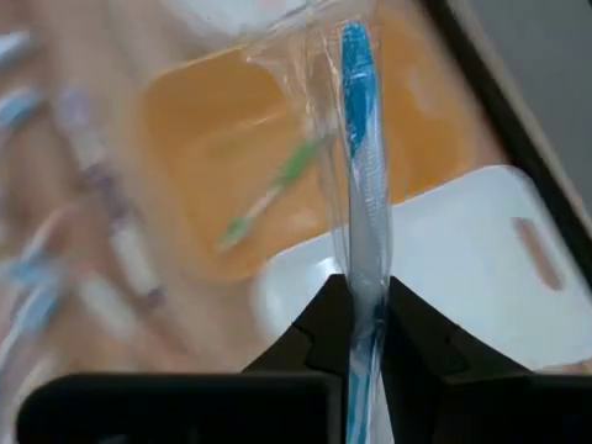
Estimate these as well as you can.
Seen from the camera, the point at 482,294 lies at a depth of 31.6 cm.
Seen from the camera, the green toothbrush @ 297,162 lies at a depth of 33.1 cm.
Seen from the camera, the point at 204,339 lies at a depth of 29.9 cm.
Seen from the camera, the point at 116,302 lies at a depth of 29.7 cm.
